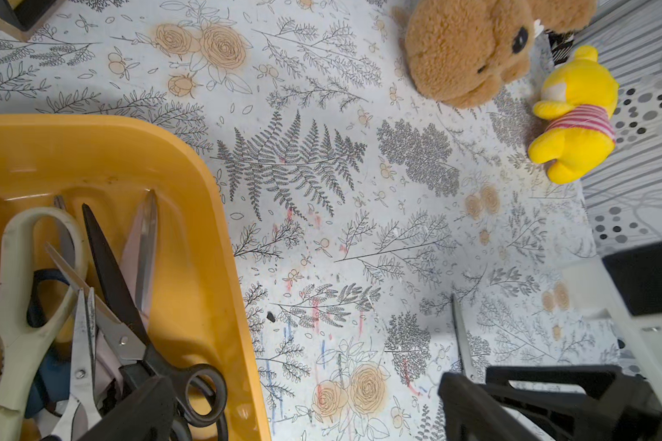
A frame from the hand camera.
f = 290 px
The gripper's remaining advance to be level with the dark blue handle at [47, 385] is 1.6 inches.
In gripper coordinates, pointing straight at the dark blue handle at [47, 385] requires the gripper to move down.
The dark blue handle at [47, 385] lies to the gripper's left.
